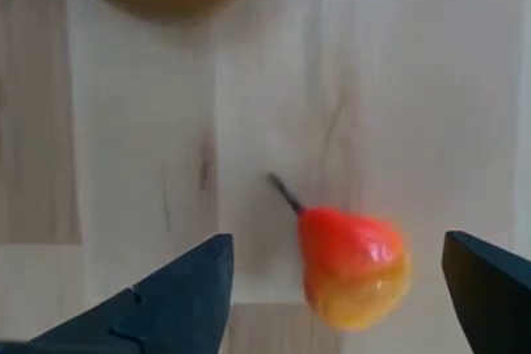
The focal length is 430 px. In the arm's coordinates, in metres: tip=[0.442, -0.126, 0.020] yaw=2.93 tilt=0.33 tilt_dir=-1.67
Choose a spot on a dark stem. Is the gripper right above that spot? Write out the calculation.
Dark stem: at (275, 181)
Spot straight below the gripper: (346, 247)
Offset right in the image ≈ -0.020 m
Offset up in the image ≈ 0.016 m
Image right, in the arm's axes = (cos(yaw), sin(yaw)) = (cos(2.93), sin(2.93)) = (-0.978, 0.210)
Image up, in the arm's axes = (-sin(yaw), cos(yaw)) = (-0.210, -0.978)
Move = offset right × image right + offset up × image up = -0.020 × (-0.978, 0.210) + 0.016 × (-0.210, -0.978) = (0.016, -0.020) m
Target = tip + move = (0.442, -0.126) + (0.016, -0.020) = (0.458, -0.146) m
Distance to move = √(0.016² + (-0.020)²) = 0.026 m
Lined up (within 0.02 m)? 0.026 ≥ 0.02, so no
